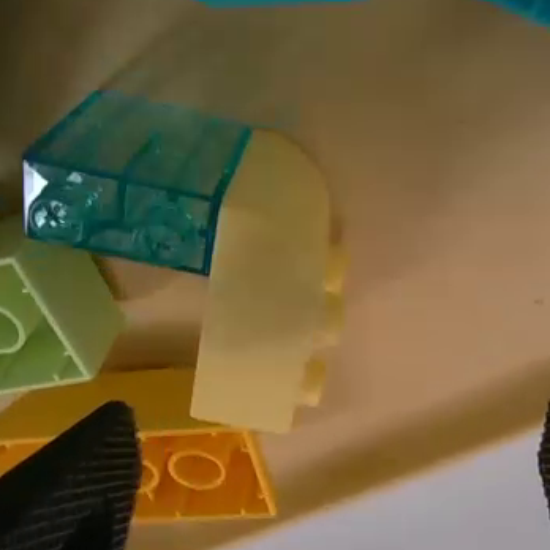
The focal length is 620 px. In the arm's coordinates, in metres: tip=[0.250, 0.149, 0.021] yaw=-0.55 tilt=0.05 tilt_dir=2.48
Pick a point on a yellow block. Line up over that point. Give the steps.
Yellow block: at (274, 307)
Spot straight below the gripper: (352, 272)
Gap right in the picture ~ -0.012 m
Gap up in the picture ~ 0.012 m (as if seen from straight overhead; perspective puts the point's pixel below the landing spot)
Picture right, in the arm's axes = (cos(yaw), sin(yaw)) = (cos(-0.55), sin(-0.55)) = (0.853, -0.523)
Picture up, in the arm's axes = (-sin(yaw), cos(yaw)) = (0.523, 0.853)
Move = gap right * picture right + gap up * picture up = -0.012 * (0.853, -0.523) + 0.012 * (0.523, 0.853) = (-0.004, 0.017) m
Target = tip + move = (0.250, 0.149) + (-0.004, 0.017) = (0.246, 0.166) m
Length of the move = sqrt((-0.004)**2 + 0.017**2) = 0.017 m
Lined up already (within 0.02 m)? 0.017 < 0.02, so yes
